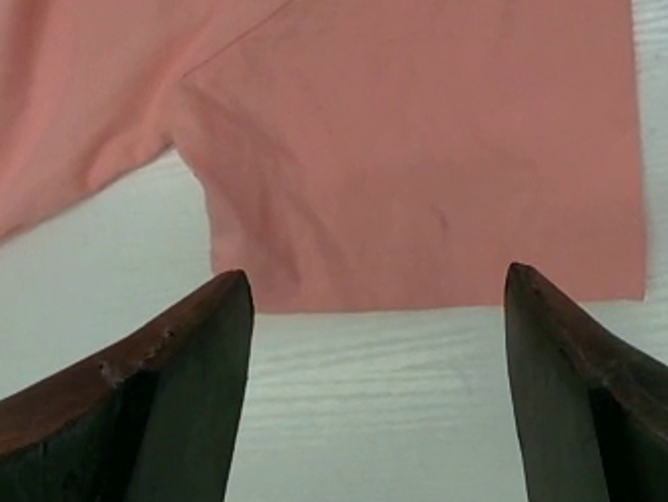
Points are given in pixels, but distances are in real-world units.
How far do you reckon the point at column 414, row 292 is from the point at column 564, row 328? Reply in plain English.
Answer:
~21.7cm
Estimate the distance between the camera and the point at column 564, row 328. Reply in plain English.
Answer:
Around 10.8cm.
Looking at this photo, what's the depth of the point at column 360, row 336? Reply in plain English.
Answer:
33.6cm.
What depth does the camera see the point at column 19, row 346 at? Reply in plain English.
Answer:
Looks like 38.4cm.
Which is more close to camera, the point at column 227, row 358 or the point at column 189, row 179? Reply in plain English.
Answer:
That would be the point at column 227, row 358.
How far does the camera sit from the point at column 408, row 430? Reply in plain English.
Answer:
Looks like 33.7cm.
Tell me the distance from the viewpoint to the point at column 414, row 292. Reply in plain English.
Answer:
It's 32.5cm away.
